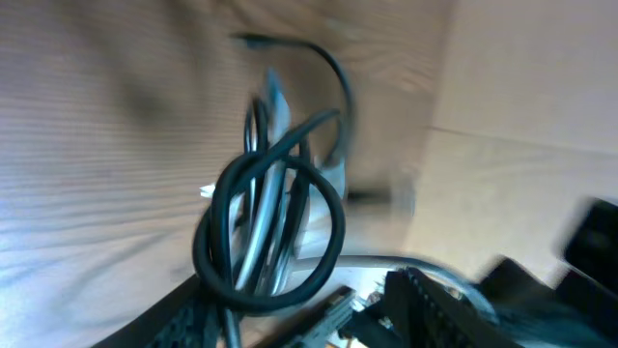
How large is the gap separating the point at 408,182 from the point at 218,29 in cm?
64.3

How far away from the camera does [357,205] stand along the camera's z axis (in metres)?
0.571

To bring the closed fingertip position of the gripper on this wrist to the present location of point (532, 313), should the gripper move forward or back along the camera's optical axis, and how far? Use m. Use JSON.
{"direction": "forward", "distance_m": 0.054}

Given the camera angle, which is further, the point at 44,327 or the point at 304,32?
the point at 304,32

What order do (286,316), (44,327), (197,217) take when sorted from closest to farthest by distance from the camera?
(44,327) → (197,217) → (286,316)

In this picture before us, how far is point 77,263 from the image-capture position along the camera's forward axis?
21.4cm

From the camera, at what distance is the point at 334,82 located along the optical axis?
0.415 meters

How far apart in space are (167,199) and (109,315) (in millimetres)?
98

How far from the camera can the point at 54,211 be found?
0.196 metres

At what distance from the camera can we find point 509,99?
0.736 meters

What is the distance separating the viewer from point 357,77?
46.3 centimetres

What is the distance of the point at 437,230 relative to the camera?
86.8cm

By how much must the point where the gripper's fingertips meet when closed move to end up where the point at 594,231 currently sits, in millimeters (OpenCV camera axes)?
(152, -4, 70)

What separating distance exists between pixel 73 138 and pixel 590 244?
305 mm

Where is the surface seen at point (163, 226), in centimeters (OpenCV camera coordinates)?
(-12.3, 4.3, 26.1)

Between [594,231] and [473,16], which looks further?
[473,16]

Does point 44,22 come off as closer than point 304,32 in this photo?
Yes

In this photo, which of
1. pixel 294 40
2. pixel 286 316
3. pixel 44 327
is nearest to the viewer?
pixel 44 327

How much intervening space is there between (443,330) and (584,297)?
0.160 meters

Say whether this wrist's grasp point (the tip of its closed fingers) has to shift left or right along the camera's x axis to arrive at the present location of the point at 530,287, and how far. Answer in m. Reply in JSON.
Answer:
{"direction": "right", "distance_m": 0.123}

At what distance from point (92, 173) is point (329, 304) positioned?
44.8 centimetres

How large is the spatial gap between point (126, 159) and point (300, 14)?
22.8 centimetres

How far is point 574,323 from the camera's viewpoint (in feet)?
0.491

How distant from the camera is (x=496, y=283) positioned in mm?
191

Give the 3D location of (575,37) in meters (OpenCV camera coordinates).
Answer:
(0.556, -0.290, 0.655)

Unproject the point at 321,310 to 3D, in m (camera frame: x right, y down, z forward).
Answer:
(0.017, 0.230, 0.529)

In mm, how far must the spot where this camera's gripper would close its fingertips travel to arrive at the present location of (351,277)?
567
